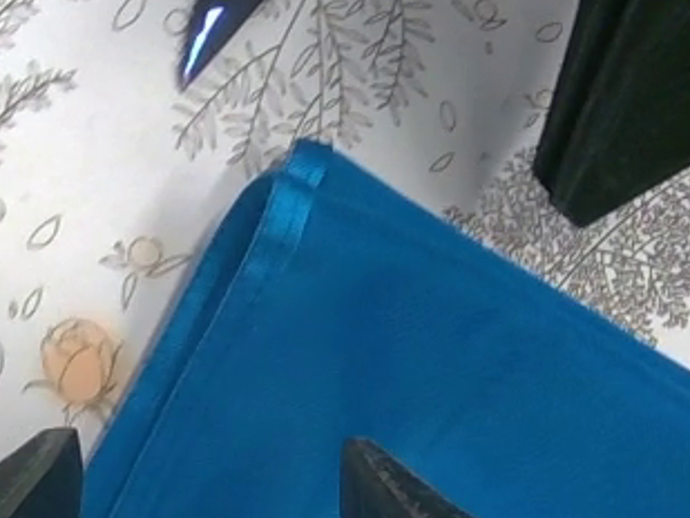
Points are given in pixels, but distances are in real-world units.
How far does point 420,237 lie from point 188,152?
59mm

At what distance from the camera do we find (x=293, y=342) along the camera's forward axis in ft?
0.608

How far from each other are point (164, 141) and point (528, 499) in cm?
12.5

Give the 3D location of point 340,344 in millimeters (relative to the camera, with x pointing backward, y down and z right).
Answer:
(-191, 19, -1)

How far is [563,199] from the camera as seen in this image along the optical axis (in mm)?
203

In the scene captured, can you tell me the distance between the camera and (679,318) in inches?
10.19

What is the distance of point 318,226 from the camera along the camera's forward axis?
0.582 ft

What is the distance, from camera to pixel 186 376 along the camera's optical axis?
18.0 centimetres

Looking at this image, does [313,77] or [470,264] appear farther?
[313,77]

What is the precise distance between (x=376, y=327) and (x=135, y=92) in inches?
3.06

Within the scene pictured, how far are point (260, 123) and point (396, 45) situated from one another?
0.138ft

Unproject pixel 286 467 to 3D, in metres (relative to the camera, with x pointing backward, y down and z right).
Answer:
(-0.196, 0.047, -0.013)

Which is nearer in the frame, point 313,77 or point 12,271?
point 12,271

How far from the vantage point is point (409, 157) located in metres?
0.230

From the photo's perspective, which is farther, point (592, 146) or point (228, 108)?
point (228, 108)

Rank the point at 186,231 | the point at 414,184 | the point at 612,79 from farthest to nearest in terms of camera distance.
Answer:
the point at 414,184 → the point at 186,231 → the point at 612,79

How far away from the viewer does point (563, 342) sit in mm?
220

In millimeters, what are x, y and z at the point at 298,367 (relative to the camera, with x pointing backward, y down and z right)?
(-189, 23, -10)

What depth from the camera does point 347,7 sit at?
227 millimetres

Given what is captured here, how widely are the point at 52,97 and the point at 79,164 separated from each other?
0.053 ft

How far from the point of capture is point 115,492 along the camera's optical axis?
0.183 m

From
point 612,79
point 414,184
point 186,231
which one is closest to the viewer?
point 612,79

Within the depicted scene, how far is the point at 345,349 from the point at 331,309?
0.038ft
